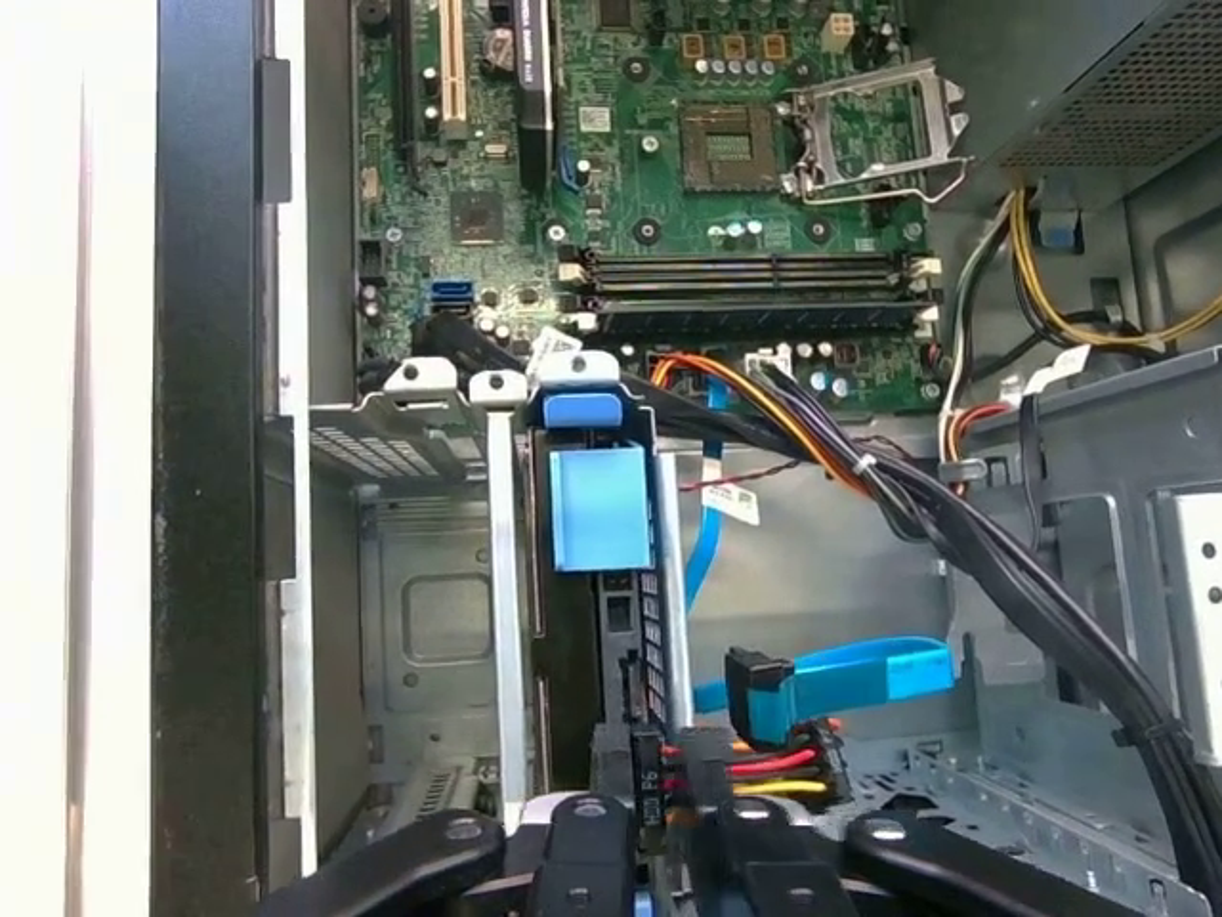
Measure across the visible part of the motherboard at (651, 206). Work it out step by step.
Physical span ≈ 24.3 cm
Endpoints: (359, 206), (925, 206)
Span in the image = 925 - 359 = 566 px
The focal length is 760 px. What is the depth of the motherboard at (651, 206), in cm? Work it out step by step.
Distance from the camera = focal length × physical span / span in the image = 760 × 24.3 / 566 = 32.6 cm
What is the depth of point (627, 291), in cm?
30.5
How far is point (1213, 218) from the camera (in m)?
0.312
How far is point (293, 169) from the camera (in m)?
0.155
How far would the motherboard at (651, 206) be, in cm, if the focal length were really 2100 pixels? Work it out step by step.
Distance from the camera = focal length × physical span / span in the image = 2100 × 24.3 / 566 = 90.2 cm
